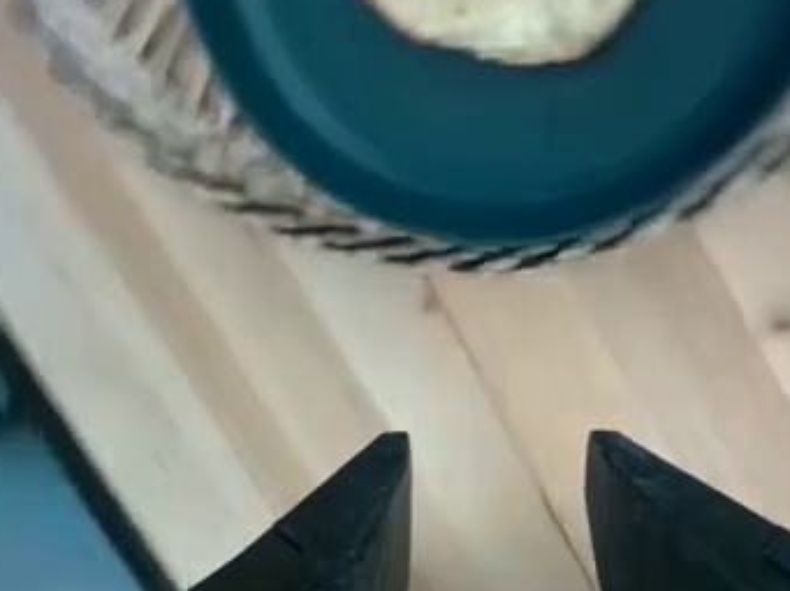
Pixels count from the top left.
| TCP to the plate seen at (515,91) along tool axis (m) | 0.159 |
